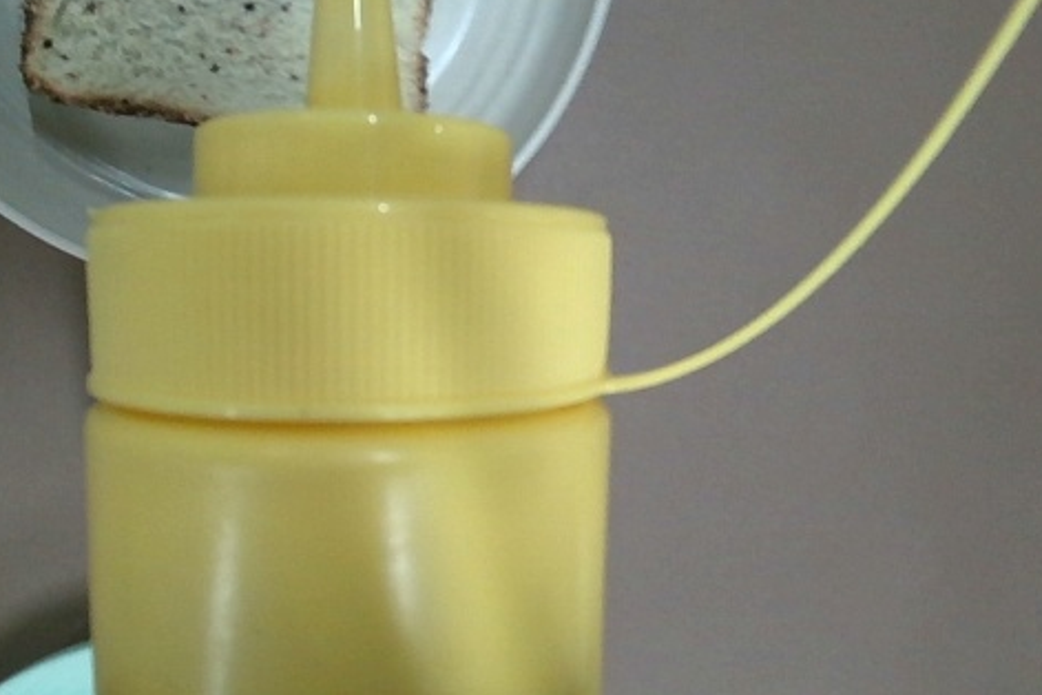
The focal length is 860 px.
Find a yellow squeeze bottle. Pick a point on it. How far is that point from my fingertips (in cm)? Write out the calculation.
Where the fingertips would meet: pixel (382, 694), depth ≈ 16.4 cm
Yellow squeeze bottle: pixel (348, 434), depth ≈ 6.9 cm
Ahead = object depth - fingertip depth = 6.9 - 16.4 = -9.5 cm
Right of the fingertips ≈ 0.3 cm
Down from the fingertips ≈ -5.5 cm
Total distance = √(ahead² + right² + down²) = √((-9.5)² + 0.3² + (-5.5)²) = 11.0 cm
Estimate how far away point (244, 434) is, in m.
0.070
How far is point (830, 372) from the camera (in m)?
0.310
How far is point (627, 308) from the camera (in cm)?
28.8
